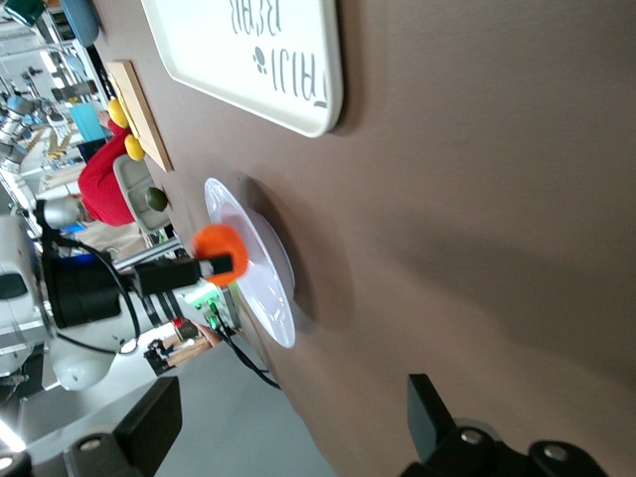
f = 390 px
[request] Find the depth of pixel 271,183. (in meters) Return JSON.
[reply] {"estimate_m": 0.377}
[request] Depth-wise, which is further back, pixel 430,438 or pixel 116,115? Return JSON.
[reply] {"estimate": "pixel 116,115"}
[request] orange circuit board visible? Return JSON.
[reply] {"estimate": false}
